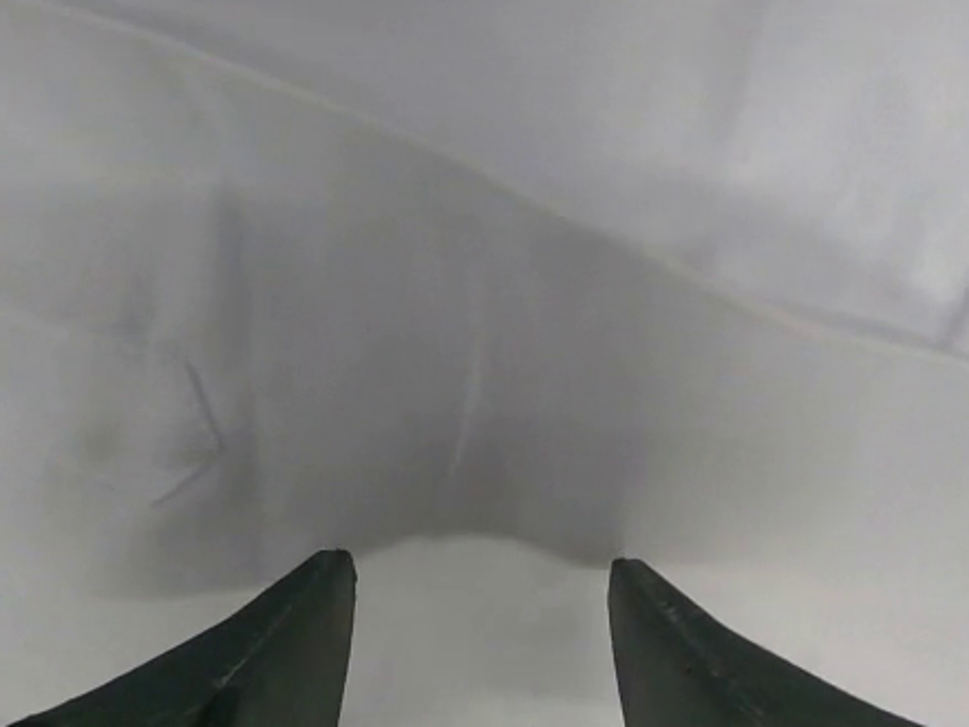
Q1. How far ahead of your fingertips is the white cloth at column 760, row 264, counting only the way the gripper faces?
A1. 0.022 m.

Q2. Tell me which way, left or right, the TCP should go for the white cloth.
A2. Right.

